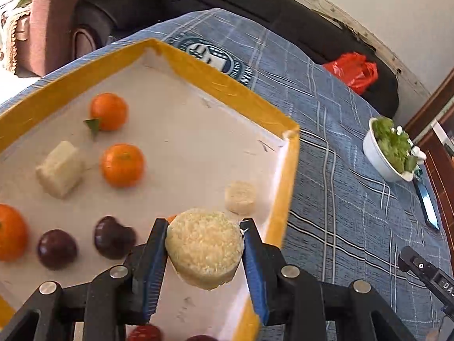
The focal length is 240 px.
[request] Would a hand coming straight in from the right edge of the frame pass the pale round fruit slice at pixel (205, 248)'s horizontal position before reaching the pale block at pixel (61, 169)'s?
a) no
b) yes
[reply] b) yes
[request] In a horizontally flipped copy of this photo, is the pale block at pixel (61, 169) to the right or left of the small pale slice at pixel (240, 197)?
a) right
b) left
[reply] a) right
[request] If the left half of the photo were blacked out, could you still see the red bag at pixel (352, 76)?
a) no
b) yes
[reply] b) yes
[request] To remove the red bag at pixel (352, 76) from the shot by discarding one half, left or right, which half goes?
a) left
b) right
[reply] b) right
